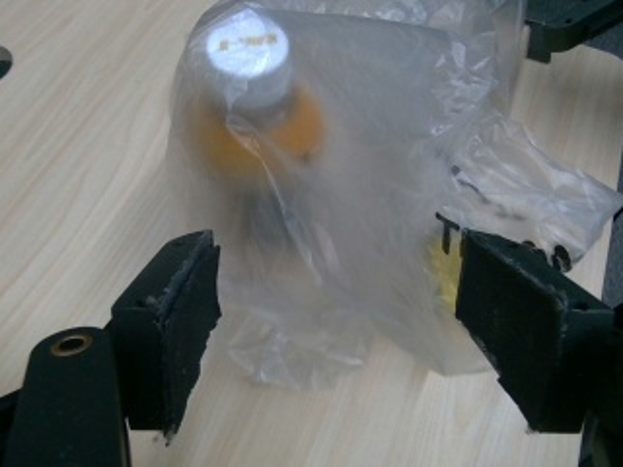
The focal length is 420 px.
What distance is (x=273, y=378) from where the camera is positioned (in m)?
0.259

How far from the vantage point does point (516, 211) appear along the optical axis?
25.4 cm

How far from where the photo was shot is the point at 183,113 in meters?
0.167

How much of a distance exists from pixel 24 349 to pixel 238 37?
237 millimetres

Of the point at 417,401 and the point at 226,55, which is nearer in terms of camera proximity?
the point at 226,55

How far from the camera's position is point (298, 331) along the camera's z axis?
0.261 meters

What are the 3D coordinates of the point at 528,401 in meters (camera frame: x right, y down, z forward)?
(0.039, 0.031, 0.077)

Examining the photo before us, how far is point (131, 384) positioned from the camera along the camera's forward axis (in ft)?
0.229

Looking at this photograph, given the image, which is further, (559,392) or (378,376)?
(378,376)

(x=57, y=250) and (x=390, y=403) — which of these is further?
(x=57, y=250)

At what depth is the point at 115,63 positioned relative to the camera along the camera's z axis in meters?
0.357

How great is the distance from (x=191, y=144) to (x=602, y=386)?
158 millimetres

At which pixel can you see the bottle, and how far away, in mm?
(254,92), 150 mm

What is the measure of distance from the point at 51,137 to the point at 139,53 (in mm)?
105

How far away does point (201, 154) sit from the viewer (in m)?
0.178

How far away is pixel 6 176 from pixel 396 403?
31.8 centimetres

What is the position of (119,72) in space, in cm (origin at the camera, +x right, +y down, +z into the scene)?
(-16.2, -13.6, 35.2)

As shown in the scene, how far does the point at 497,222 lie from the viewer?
0.828 ft

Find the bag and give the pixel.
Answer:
[347, 195]
